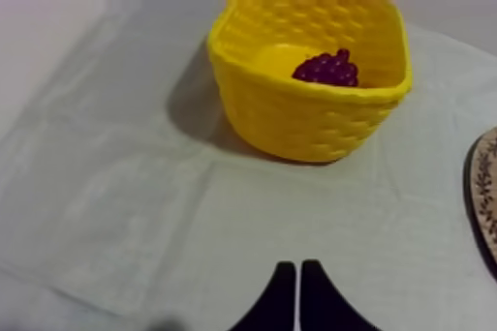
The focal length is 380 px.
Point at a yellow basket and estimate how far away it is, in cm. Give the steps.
Location: (303, 127)
Edge pixels: (216, 81), (412, 81)
Size in the image = 412 - 216 = 196 px
Real size: about 17.5 cm
Distance from the camera = focal length * real size / size in the image = 380 * 17.5 / 196 = 33.9 cm
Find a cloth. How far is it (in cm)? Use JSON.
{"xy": [110, 194], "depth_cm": 34.0}
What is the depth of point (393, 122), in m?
0.44
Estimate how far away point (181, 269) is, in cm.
30.6
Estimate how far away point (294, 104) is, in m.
0.30
